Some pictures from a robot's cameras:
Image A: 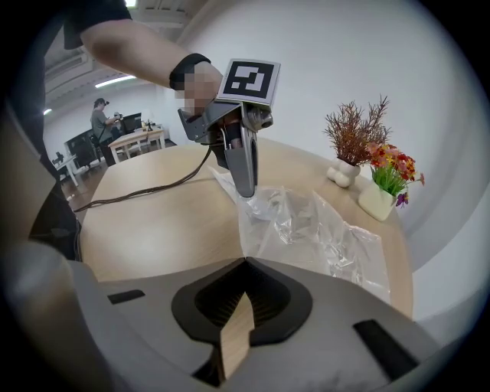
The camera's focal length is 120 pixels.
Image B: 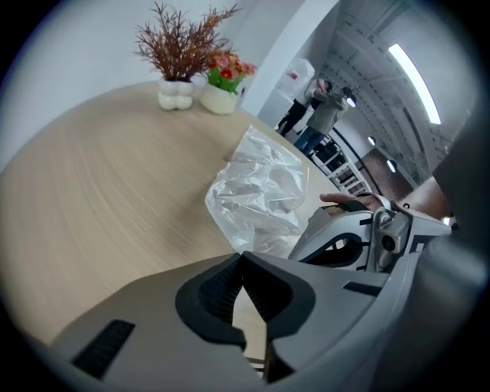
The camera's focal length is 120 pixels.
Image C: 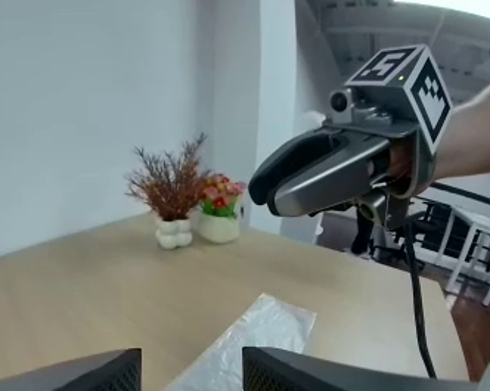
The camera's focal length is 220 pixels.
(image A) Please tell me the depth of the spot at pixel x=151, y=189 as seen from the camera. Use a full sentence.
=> Seen from the camera, the spot at pixel x=151, y=189 lies at a depth of 238 mm.
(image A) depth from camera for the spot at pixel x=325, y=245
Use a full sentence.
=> Measured from the camera, the spot at pixel x=325, y=245 is 157 mm away.
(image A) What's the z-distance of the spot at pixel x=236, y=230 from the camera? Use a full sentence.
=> The spot at pixel x=236, y=230 is at a depth of 179 mm.
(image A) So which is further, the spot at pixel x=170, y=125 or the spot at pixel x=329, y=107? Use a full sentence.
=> Of the pair the spot at pixel x=170, y=125 and the spot at pixel x=329, y=107, the one farther out is the spot at pixel x=170, y=125.
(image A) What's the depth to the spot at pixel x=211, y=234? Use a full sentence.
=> The camera sees the spot at pixel x=211, y=234 at a depth of 169 mm.
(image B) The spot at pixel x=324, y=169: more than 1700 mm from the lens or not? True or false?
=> true
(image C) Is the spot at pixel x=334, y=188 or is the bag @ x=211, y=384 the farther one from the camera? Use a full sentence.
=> Comparing how far the spot at pixel x=334, y=188 and the bag @ x=211, y=384 are from the camera, the farther is the bag @ x=211, y=384.
